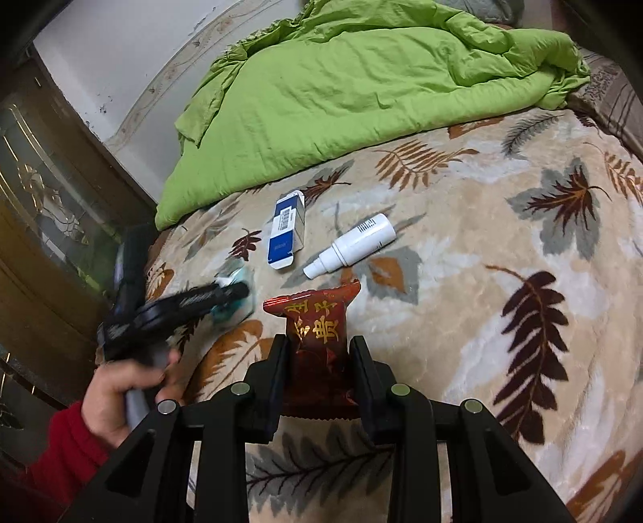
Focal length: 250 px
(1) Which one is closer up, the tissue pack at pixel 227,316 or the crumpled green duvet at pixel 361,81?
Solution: tissue pack
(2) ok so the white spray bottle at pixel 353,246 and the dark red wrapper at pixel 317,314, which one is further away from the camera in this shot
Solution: white spray bottle
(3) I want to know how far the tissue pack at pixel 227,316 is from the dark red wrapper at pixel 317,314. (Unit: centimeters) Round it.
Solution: 22
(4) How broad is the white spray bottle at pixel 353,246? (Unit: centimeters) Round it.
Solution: 3
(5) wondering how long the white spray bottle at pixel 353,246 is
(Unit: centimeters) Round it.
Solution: 10
